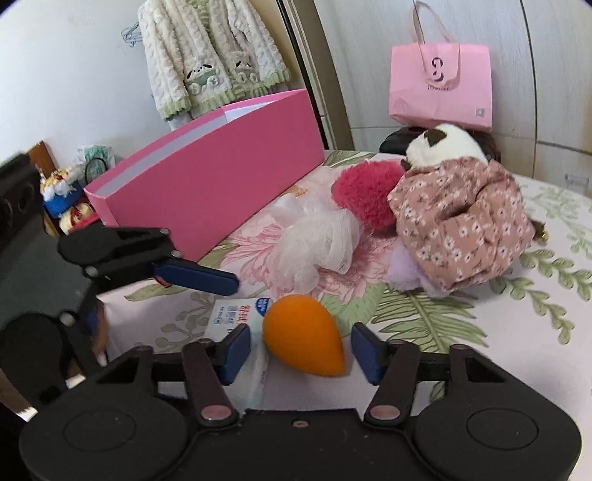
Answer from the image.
Could you tell me how far apart the bed located at (468,312) and the orange sponge located at (305,333) really are? Answer: 10.5 cm.
In this image, which is closer: the point at (306,361) or the point at (209,261)? Answer: The point at (306,361).
Please estimate how far the point at (73,125) lies from the point at (165,340). Answer: 153.7 cm.
What's the z-distance of the bed located at (468,312) from the camera? Answer: 15.4 cm.
What's the 3D distance the point at (402,369) to the point at (303,361)? Answer: 7.7 cm.
Could you figure out which of the point at (303,361) and the point at (165,340) is farther away? Answer: The point at (165,340).
